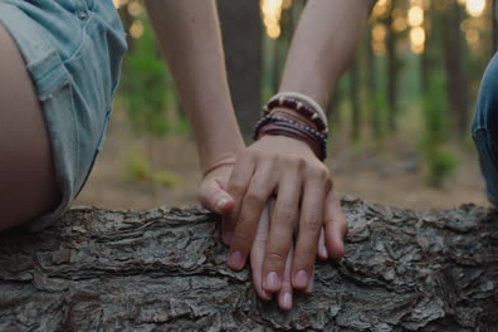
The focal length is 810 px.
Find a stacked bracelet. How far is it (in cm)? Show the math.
Position in the image: (293, 132)
Opposite edges: (258, 122), (326, 143)
Size in pixels = sqrt((326 - 258)^2 + (143 - 122)^2) = 71 px
Real size: about 6.5 cm
Depth = focal length * real size / size in pixels = 810 * 6.5 / 71 = 74.2 cm
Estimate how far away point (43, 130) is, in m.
0.611
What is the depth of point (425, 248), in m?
0.774
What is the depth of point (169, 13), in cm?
75.8
